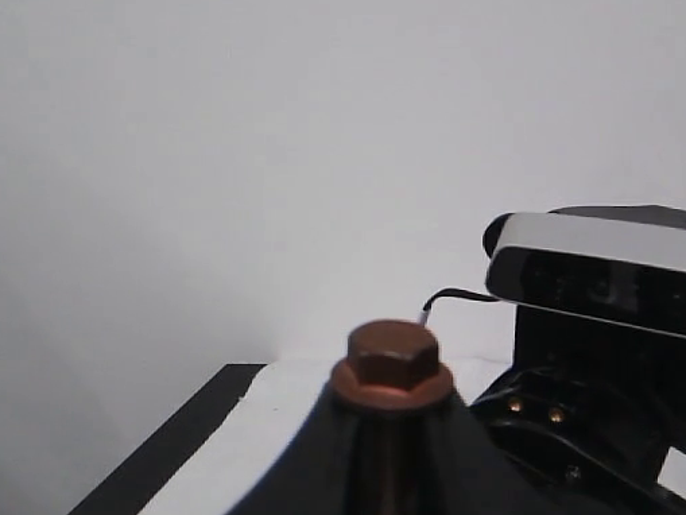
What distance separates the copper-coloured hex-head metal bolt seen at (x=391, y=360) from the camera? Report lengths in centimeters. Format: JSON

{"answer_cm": 10.5}

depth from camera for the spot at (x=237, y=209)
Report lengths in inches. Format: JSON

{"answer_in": 32.0}

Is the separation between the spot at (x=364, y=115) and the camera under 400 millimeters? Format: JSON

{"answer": false}

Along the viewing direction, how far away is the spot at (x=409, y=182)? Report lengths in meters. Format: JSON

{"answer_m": 0.735}

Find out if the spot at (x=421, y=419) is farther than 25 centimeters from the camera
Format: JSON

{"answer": false}

